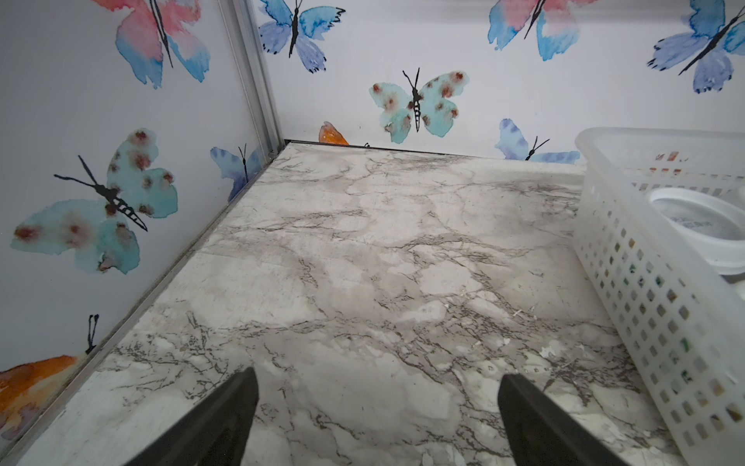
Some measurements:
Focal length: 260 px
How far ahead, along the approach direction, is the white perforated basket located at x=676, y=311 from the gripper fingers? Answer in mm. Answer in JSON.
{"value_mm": 52}
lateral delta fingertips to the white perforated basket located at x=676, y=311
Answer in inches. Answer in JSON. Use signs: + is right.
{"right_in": 6.7}
